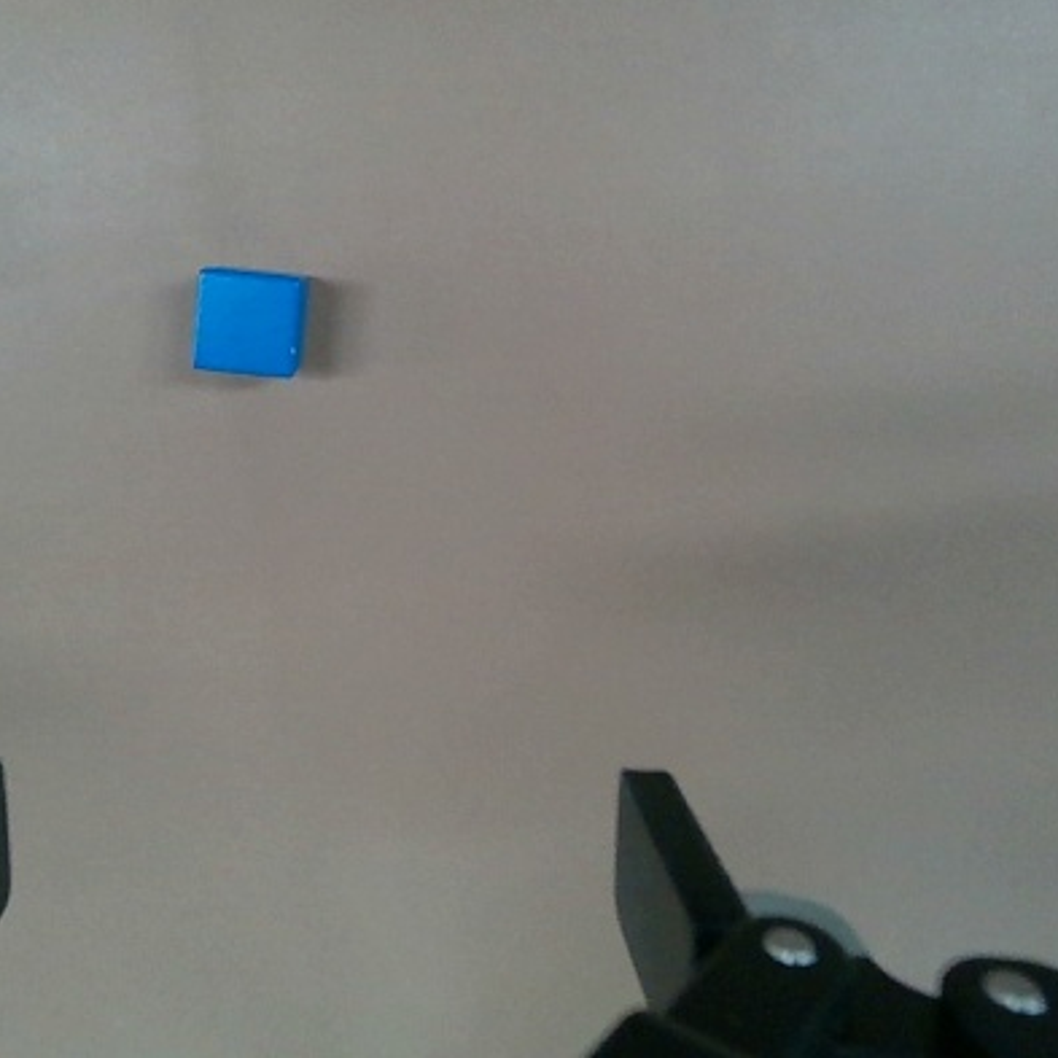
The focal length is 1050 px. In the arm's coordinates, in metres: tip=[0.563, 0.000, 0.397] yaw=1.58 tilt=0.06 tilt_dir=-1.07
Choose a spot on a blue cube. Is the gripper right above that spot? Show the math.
Blue cube: at (251, 324)
Where the gripper would land: (401, 421)
Gap right in the picture: about -0.071 m
Gap up in the picture: about 0.055 m
Picture right, in the arm's axes = (cos(yaw), sin(yaw)) = (cos(1.58), sin(1.58)) = (-0.009, 1.000)
Picture up, in the arm's axes = (-sin(yaw), cos(yaw)) = (-1.000, -0.009)
Move = gap right * picture right + gap up * picture up = -0.071 * (-0.009, 1.000) + 0.055 * (-1.000, -0.009) = (-0.054, -0.071) m
New position = tip + move = (0.563, 0.000) + (-0.054, -0.071) = (0.509, -0.071) m
Distance to move = sqrt((-0.054)^2 + (-0.071)^2) = 0.089 m
Lined up (within 0.02 m)? 0.089 >= 0.02, so no
